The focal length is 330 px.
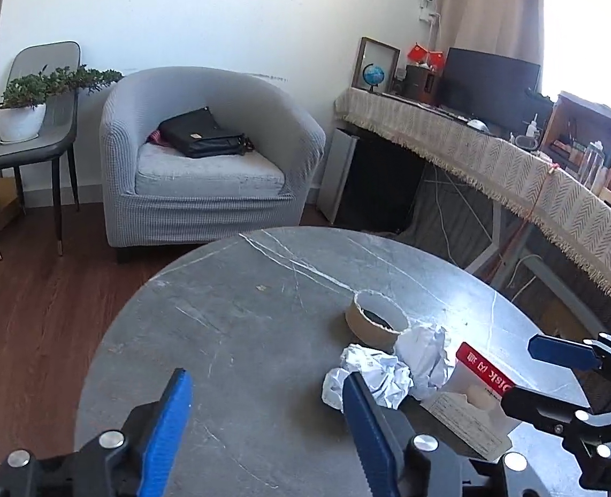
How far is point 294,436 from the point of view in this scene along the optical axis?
0.165m

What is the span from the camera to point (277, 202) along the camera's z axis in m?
1.074

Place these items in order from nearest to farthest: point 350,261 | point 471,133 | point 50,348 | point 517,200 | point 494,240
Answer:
point 350,261, point 50,348, point 517,200, point 471,133, point 494,240

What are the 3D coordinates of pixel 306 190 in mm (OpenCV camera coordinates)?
(5, -196, 1108)

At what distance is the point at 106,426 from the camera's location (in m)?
0.135

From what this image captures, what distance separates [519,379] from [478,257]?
111.3 cm

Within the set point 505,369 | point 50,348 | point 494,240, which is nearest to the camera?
point 505,369

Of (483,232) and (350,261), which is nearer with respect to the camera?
(350,261)

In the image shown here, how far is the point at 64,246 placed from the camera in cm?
102.7

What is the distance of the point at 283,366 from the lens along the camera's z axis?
210mm

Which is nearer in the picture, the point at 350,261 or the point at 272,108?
the point at 350,261

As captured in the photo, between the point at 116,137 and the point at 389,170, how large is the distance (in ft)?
4.036

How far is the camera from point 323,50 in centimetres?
141.1

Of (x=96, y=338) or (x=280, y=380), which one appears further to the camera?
(x=96, y=338)

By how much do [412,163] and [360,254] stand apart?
1.390m

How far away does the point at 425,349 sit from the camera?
193 millimetres

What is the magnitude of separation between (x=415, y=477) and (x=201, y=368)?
16.1 centimetres

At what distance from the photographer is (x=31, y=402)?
1.658ft

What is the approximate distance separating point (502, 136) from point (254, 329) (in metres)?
1.377

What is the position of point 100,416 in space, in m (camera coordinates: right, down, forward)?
(-0.113, 0.091, 0.139)

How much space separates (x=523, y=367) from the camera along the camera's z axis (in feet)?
0.880

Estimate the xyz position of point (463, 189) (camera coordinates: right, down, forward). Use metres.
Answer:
(0.762, -0.300, 1.447)

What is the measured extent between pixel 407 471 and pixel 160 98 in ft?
4.505
